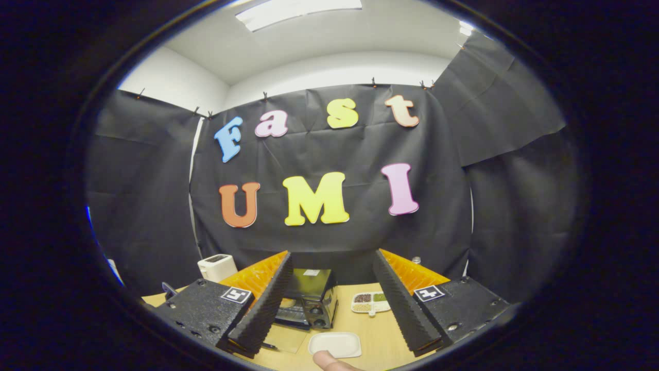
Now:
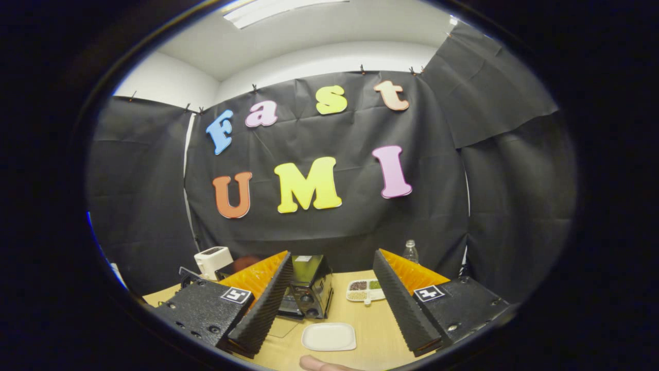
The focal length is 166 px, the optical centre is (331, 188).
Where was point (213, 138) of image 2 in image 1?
[221, 145]
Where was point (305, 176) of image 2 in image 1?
[313, 190]
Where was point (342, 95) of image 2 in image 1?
[353, 108]
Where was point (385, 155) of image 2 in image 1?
[393, 172]
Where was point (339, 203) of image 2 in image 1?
[346, 218]
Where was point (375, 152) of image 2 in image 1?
[384, 169]
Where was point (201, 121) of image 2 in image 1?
[209, 126]
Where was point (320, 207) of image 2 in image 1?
[327, 221]
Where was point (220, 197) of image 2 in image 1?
[226, 205]
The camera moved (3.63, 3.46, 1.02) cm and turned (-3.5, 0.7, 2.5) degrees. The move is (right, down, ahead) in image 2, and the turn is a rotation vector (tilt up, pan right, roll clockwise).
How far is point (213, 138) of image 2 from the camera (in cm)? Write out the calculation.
In image 1: (221, 145)
Lens distortion: too large to triangulate
Depth by eye ~ 90.4 cm
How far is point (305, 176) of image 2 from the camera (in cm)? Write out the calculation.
In image 1: (313, 190)
Lens distortion: small
Without the rotation = (313, 190) rotated by (3.5, -0.7, -2.5) degrees = (311, 181)
Disparity in x = 311 - 305 = 6 px, too small to triangulate
Depth by eye ~ 88.5 cm
